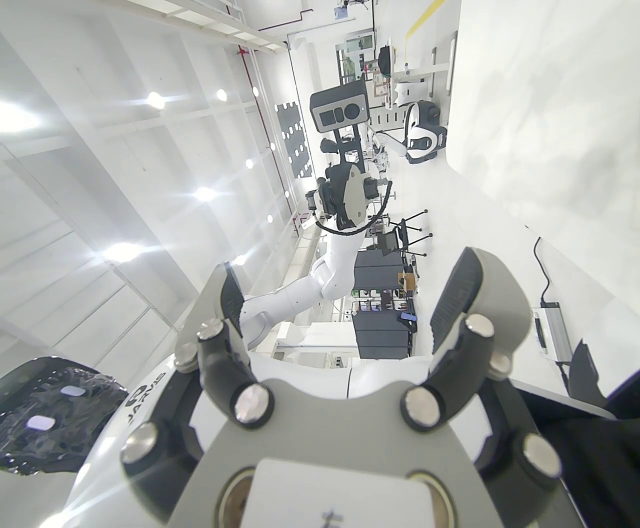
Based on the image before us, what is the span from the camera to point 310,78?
587.2 centimetres

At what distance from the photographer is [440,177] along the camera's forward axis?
9.008 feet

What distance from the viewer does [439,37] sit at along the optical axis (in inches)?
91.04

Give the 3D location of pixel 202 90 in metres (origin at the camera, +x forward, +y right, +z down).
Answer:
(4.796, -2.935, -3.375)

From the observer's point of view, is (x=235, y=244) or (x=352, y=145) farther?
(x=235, y=244)

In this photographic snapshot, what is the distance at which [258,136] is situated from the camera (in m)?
6.37

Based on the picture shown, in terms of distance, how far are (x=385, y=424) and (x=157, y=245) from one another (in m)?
5.43

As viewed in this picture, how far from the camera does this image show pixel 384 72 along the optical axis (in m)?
2.14

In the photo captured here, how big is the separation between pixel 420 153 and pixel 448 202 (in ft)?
2.13

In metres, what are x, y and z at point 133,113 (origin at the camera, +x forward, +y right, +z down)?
(3.848, -3.552, -2.310)

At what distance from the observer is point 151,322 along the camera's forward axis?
420.1cm

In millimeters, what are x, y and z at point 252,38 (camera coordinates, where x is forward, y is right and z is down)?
(5319, -2060, -4968)

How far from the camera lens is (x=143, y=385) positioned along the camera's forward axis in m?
0.38

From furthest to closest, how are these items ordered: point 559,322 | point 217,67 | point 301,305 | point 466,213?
point 217,67, point 466,213, point 559,322, point 301,305

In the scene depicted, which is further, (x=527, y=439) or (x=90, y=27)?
(x=90, y=27)

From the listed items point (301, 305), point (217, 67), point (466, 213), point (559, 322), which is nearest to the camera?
point (301, 305)

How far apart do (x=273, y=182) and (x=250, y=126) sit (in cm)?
160.8

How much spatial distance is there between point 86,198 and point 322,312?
17.197 ft

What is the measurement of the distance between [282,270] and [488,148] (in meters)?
7.02

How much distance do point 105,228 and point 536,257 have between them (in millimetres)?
5480

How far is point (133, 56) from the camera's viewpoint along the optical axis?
372.6cm

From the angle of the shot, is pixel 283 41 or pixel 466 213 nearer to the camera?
pixel 466 213

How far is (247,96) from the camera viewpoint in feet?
19.56
